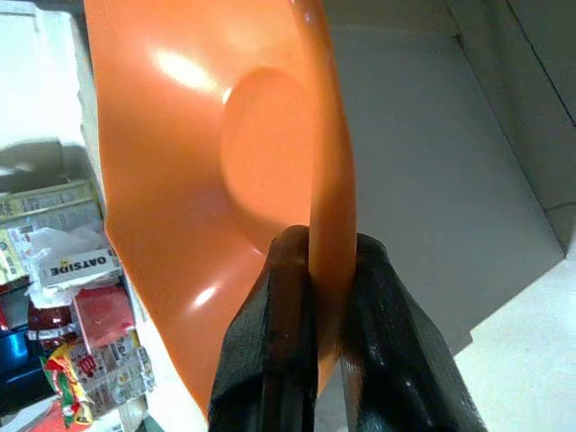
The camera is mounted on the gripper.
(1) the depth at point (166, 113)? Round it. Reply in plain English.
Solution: Somewhere near 8 inches.
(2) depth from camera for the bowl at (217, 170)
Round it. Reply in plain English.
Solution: Estimated at 8 inches.
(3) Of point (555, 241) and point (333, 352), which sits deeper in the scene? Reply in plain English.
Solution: The farther one is point (555, 241).
